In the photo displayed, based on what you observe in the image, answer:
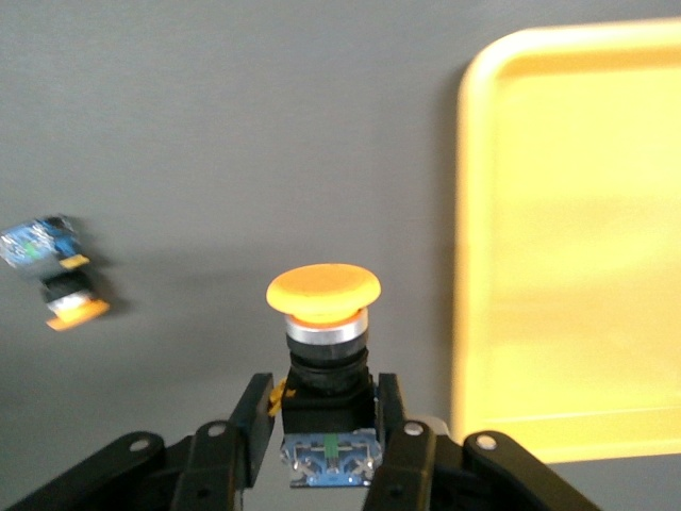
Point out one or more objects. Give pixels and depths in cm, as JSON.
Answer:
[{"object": "yellow-capped button", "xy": [325, 340], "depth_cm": 14.0}, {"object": "yellow tray", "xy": [576, 246], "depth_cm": 32.0}]

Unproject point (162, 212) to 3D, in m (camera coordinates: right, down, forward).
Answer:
(-0.136, -0.034, 0.308)

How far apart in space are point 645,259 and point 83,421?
1.619ft

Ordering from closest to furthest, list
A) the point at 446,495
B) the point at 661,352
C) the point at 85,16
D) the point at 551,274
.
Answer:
the point at 446,495 → the point at 85,16 → the point at 551,274 → the point at 661,352

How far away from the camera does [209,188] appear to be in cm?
30.4

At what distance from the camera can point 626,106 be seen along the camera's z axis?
0.29 m

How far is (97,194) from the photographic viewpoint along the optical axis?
303 mm

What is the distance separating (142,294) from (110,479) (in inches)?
10.08

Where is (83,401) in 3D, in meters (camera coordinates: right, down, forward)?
(-0.227, 0.126, 0.356)

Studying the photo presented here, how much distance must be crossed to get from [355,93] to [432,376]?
0.24 m

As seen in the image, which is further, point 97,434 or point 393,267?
point 97,434

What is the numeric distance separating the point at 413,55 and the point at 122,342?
12.45 inches

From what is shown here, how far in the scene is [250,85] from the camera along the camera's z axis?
283 millimetres

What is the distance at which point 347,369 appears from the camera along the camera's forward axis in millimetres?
145

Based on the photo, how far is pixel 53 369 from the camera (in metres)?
0.35

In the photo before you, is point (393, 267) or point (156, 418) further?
point (156, 418)

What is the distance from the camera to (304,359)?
146mm

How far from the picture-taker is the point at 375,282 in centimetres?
15.3
